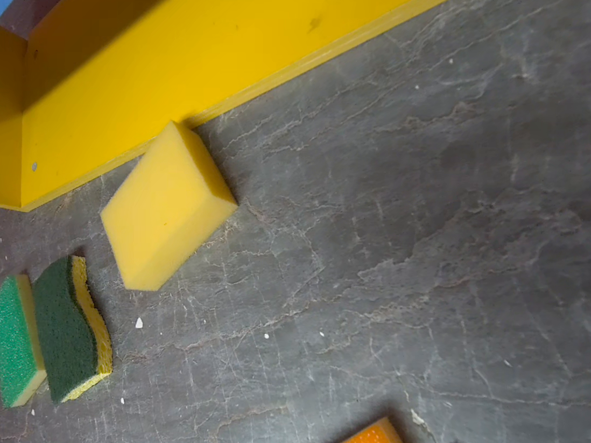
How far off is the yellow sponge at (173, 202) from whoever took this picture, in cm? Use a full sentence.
From where the picture was taken, the yellow sponge at (173, 202) is about 24.6 centimeters away.
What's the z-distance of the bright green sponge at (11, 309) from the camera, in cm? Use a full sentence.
Seen from the camera, the bright green sponge at (11, 309) lies at a depth of 38.5 centimeters.
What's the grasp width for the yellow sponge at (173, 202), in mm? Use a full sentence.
The yellow sponge at (173, 202) is roughly 100 millimeters across.
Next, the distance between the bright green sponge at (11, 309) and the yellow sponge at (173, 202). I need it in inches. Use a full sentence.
The 3D distance between the bright green sponge at (11, 309) and the yellow sponge at (173, 202) comes to 10.4 inches.
